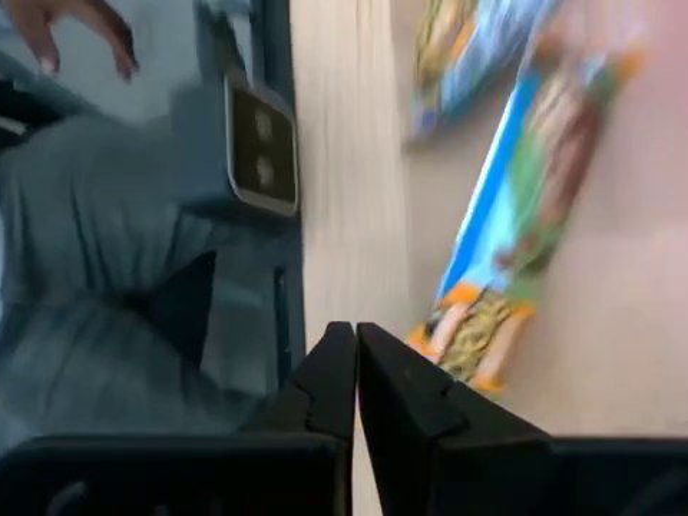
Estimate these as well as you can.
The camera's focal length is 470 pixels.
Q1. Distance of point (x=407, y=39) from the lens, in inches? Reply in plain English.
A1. Somewhere near 7.5 inches.

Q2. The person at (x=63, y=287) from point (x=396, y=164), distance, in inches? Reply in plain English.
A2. About 20.0 inches apart.

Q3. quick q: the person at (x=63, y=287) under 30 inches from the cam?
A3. yes

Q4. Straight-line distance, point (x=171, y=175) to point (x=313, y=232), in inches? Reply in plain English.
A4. My estimate is 2.5 inches.

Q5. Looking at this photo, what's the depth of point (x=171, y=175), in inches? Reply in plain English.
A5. About 6.2 inches.

